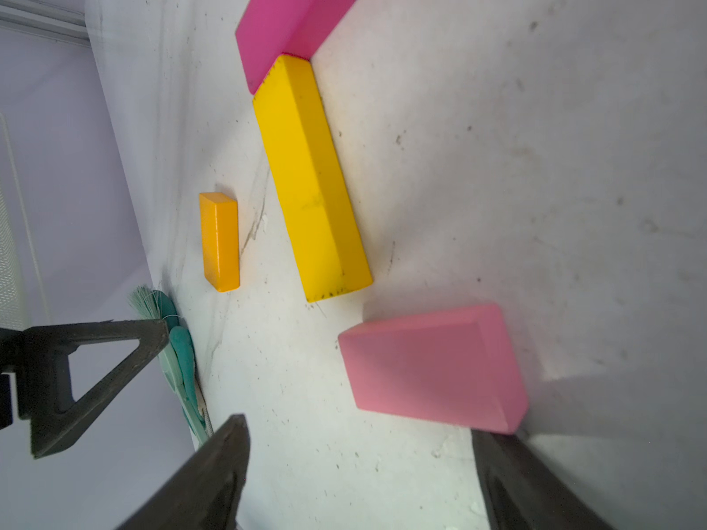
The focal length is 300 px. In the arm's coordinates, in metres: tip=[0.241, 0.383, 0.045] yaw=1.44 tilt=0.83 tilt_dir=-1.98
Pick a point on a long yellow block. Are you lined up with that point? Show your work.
Long yellow block: pixel (312, 179)
Going straight down, the gripper lands at: (391, 405)
Offset right in the picture ~ -0.043 m
Offset up in the picture ~ 0.072 m
Picture right, in the arm's axes = (cos(yaw), sin(yaw)) = (cos(1.44), sin(1.44)) = (0.130, 0.991)
Picture up, in the arm's axes = (-sin(yaw), cos(yaw)) = (-0.991, 0.130)
Move = offset right * picture right + offset up * picture up = -0.043 * (0.130, 0.991) + 0.072 * (-0.991, 0.130) = (-0.077, -0.033) m
New position = tip + move = (0.241, 0.383) + (-0.077, -0.033) = (0.164, 0.350) m
Distance to move = sqrt((-0.077)**2 + (-0.033)**2) = 0.084 m
Lined up (within 0.02 m)? 0.084 >= 0.02, so no
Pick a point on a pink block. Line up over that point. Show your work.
Pink block: pixel (431, 367)
Going straight down, the gripper lands at: (391, 405)
Offset right in the picture ~ 0.014 m
Offset up in the picture ~ 0.021 m
Picture right, in the arm's axes = (cos(yaw), sin(yaw)) = (cos(1.44), sin(1.44)) = (0.130, 0.991)
Picture up, in the arm's axes = (-sin(yaw), cos(yaw)) = (-0.991, 0.130)
Move = offset right * picture right + offset up * picture up = 0.014 * (0.130, 0.991) + 0.021 * (-0.991, 0.130) = (-0.019, 0.017) m
New position = tip + move = (0.241, 0.383) + (-0.019, 0.017) = (0.222, 0.400) m
Distance to move = sqrt((-0.019)**2 + 0.017**2) = 0.025 m
Lined up before the move (within 0.02 m)? 0.025 >= 0.02, so no
